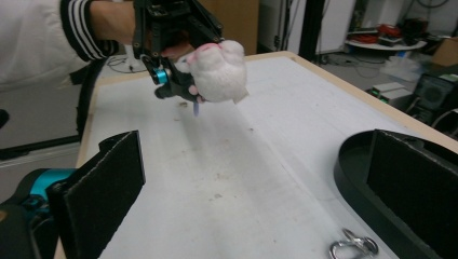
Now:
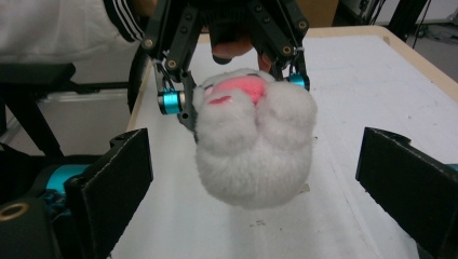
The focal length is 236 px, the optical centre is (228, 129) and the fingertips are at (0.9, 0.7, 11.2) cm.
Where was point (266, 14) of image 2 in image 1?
[199, 22]
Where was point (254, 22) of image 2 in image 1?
[192, 27]
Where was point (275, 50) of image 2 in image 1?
[209, 40]
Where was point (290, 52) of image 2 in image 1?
[217, 40]
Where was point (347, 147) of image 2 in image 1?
[276, 131]
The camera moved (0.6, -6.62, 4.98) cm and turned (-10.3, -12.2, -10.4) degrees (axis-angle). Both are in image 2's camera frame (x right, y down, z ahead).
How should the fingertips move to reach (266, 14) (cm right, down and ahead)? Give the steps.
In image 1: (199, 22)
Lens distortion: small
With the camera's turn undone = (199, 22) rotated by (10.3, 12.2, 10.4) degrees = (275, -34)
Disparity in y = -34 − 14 = -48 px
Pixels from centre = -34 − 129 = -163 px
Depth = (focal length × move down − pixels from centre × move ahead) / disparity = (236 × (-6.62) − (-163) × 4.98) / (-48) = (-1562.32 − (-811.74)) / (-48) = -750.58 / (-48) = 15.6 cm
Right of the camera = (x − centre x) × depth / focal length = (266 − 228) × 15.6 / 236 = 2.5 cm
Down from the camera = (y − centre y) × depth / focal length = (14 − 129) × 15.6 / 236 = -7.6 cm
From the fingertips = (right, down, depth) − fingertips = (2.5, -7.6, 15.6) − (0.9, 0.7, 11.2) = (1.6, -8.3, 4.4) cm
Would closing now pinch that exact spot? no
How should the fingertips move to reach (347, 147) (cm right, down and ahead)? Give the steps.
In image 1: (276, 131)
Lens distortion: small
With the camera's turn undone = (276, 131) rotated by (10.3, 12.2, 10.4) degrees = (335, 101)
Disparity in y = 101 − 147 = -46 px
Pixels from centre = 101 − 129 = -28 px
Depth = (focal length × move down − pixels from centre × move ahead) / disparity = (236 × (-6.62) − (-28) × 4.98) / (-46) = (-1562.32 − (-139.44)) / (-46) = -1422.88 / (-46) = 30.9 cm
Right of the camera = (x − centre x) × depth / focal length = (347 − 228) × 30.9 / 236 = 15.6 cm
Down from the camera = (y − centre y) × depth / focal length = (147 − 129) × 30.9 / 236 = 2.4 cm
From the fingertips = (right, down, depth) − fingertips = (15.6, 2.4, 30.9) − (0.9, 0.7, 11.2) = (14.7, 1.7, 19.7) cm
Would closing now pinch that exact spot? no
